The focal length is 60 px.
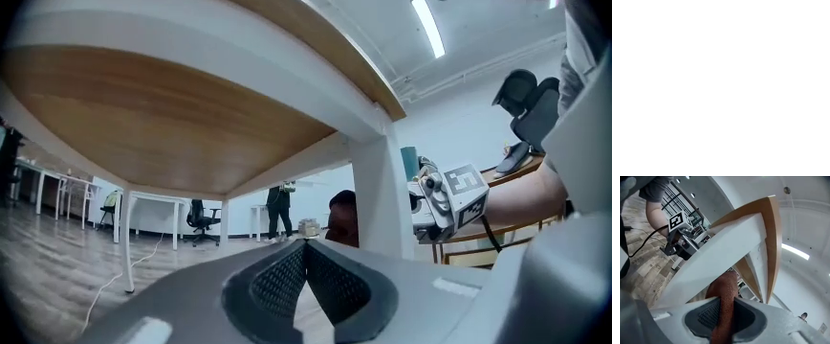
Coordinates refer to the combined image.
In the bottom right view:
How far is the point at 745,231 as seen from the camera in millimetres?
84

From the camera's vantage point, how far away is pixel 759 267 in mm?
143

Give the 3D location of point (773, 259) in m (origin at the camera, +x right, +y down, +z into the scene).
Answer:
(0.120, -0.003, 0.126)

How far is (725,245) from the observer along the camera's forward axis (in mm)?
84

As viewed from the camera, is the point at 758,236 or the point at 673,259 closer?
the point at 758,236

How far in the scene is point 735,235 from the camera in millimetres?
82

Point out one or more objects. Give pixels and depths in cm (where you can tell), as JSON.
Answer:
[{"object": "white leg", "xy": [711, 260], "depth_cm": 8.5}, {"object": "rust-brown cloth", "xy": [725, 292]}]

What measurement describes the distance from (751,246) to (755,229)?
30 mm

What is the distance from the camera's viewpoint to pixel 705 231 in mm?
685

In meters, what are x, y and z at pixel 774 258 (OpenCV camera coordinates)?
(0.118, -0.007, 0.121)

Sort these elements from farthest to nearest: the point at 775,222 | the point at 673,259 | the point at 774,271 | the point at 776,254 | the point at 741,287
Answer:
the point at 741,287 > the point at 673,259 > the point at 774,271 > the point at 776,254 > the point at 775,222

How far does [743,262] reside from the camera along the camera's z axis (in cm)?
45.5

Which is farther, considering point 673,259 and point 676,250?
point 673,259

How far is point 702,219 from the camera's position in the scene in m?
1.936

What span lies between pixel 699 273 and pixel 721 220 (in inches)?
10.26

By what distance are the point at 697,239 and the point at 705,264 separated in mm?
722

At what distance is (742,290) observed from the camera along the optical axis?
124.76 inches

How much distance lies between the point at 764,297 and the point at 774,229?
50.3 cm
